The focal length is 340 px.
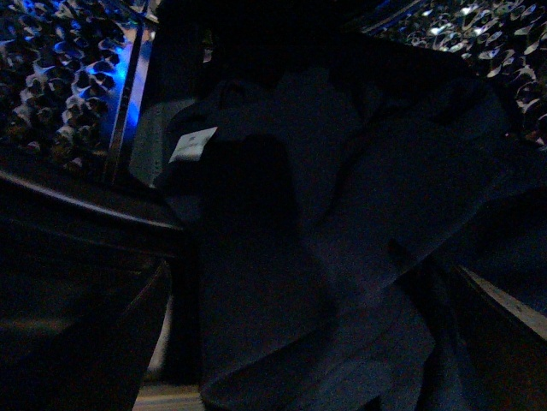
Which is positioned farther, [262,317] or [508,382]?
[262,317]

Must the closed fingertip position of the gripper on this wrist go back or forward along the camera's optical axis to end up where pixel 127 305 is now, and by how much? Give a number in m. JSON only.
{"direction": "back", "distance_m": 0.023}

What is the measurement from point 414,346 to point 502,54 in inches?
12.53

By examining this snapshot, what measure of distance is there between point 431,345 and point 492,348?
6.9cm

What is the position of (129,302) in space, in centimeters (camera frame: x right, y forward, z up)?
(-3.4, 7.9, -2.2)

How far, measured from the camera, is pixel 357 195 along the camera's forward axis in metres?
0.163

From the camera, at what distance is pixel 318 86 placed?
26.8 cm

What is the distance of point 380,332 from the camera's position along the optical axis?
14.0 centimetres

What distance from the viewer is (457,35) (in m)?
0.381

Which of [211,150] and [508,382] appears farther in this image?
[211,150]

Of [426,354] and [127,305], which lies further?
[426,354]

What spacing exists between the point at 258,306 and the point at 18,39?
297 mm

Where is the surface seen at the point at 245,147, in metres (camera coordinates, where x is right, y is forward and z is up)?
(-0.017, 0.210, 0.038)

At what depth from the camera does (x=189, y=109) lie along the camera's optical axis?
266 mm

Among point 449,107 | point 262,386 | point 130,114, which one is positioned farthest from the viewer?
point 130,114

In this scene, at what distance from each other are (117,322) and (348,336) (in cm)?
9.3

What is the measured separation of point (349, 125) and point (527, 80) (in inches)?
6.98

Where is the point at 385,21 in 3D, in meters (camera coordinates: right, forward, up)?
(0.155, 0.466, 0.259)

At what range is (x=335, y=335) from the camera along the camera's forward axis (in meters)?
0.135

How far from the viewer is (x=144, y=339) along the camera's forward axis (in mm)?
87

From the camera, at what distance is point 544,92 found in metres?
0.275

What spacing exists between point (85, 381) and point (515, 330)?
0.091 metres

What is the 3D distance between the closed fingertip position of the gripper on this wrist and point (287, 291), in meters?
0.044

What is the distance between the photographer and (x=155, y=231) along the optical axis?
0.187m

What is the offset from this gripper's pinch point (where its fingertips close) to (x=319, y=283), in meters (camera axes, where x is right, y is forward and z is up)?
(0.009, 0.040, -0.012)

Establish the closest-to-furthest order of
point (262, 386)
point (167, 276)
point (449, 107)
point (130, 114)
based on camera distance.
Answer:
point (167, 276), point (262, 386), point (449, 107), point (130, 114)

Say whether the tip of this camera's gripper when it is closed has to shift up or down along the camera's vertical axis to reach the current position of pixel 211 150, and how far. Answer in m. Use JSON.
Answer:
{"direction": "up", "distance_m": 0.056}
